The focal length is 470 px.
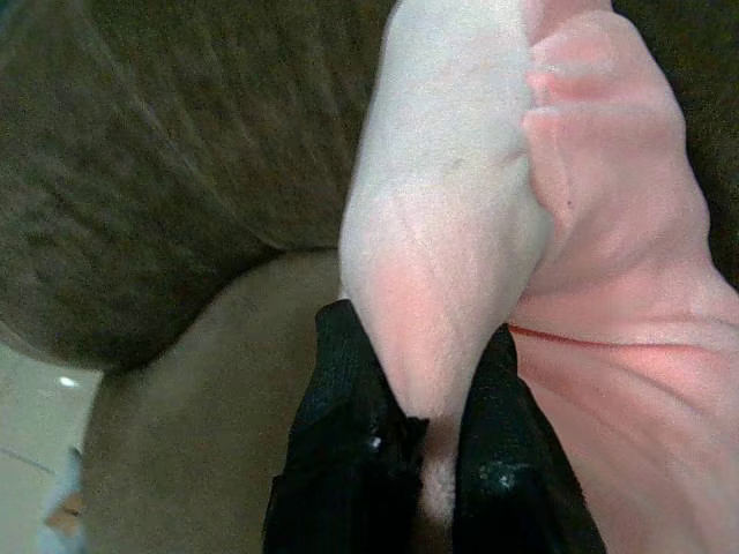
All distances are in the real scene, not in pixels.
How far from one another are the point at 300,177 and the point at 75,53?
23.2 centimetres

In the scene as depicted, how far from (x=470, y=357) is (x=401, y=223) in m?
0.020

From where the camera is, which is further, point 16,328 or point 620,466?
point 16,328

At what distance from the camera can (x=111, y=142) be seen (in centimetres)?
46.1

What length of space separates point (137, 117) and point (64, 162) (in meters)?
0.088

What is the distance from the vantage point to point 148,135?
1.513ft

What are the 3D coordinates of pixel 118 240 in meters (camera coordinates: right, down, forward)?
(-0.276, -0.036, 0.511)

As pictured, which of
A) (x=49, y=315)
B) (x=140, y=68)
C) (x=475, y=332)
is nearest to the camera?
(x=475, y=332)

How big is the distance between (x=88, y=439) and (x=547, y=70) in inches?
27.14

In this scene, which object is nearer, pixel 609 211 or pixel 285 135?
pixel 609 211

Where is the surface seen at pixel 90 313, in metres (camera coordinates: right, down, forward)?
(-0.319, 0.045, 0.530)

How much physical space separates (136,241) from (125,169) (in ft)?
0.277

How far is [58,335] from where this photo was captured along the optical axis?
1.714 ft

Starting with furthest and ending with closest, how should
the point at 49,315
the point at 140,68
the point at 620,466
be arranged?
1. the point at 49,315
2. the point at 140,68
3. the point at 620,466

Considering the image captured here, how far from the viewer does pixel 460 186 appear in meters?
0.070

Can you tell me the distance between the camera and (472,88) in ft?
0.323

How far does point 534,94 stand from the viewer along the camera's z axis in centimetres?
10.0

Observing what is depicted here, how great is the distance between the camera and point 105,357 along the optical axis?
1.878 ft

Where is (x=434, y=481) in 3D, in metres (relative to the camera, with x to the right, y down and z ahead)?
(0.008, 0.027, 0.061)

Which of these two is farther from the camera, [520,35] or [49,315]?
[49,315]

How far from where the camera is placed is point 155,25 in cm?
40.5

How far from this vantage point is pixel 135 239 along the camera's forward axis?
0.518 m

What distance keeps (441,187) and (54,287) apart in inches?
21.74
